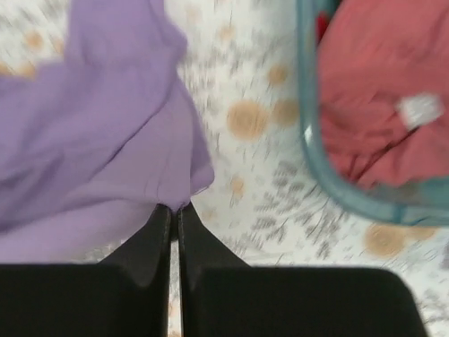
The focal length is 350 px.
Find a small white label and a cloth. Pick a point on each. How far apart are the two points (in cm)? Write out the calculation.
Small white label: at (420, 109), depth ≈ 29.4 cm
Cloth: at (390, 48), depth ≈ 29.2 cm
Gap across the image ≈ 5.8 cm
Depth gap = 29.4 − 29.2 = 0.2 cm
Straight-line distance = √(gap across the image² + depth gap²) = √(5.8² + 0.2²) = 5.8 cm
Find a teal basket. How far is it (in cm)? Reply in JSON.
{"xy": [418, 207], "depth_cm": 26.9}
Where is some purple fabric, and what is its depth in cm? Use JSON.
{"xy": [93, 142], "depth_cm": 34.9}
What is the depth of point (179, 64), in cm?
35.9
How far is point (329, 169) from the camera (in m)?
0.27
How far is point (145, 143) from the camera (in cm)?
33.8
